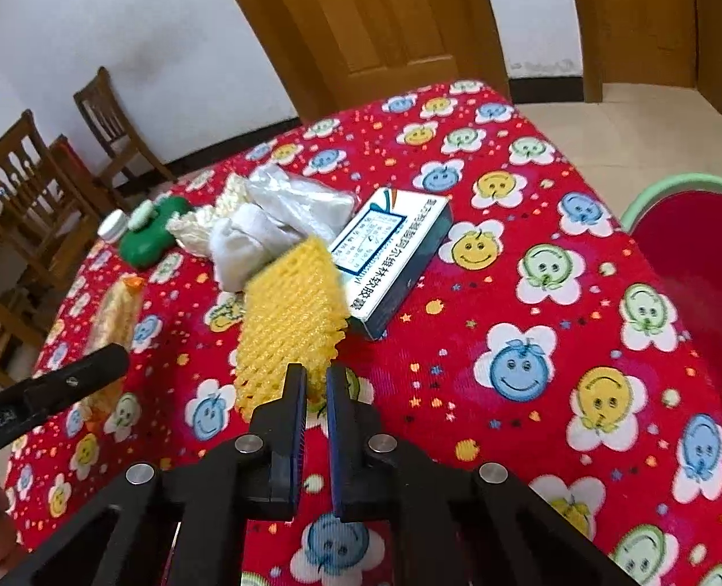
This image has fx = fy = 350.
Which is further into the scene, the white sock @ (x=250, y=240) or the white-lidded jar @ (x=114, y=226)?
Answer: the white-lidded jar
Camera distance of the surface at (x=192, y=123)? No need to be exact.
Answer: 162 centimeters
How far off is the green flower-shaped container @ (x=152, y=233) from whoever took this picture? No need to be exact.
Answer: 30 centimeters
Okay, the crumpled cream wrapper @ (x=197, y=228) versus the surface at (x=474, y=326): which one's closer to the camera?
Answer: the surface at (x=474, y=326)
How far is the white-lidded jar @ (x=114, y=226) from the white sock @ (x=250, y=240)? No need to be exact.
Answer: 25 centimeters
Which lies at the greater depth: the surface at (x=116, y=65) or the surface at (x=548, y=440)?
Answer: the surface at (x=116, y=65)
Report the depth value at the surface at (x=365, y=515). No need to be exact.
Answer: 7 centimeters
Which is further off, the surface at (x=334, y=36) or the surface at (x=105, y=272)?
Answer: the surface at (x=334, y=36)
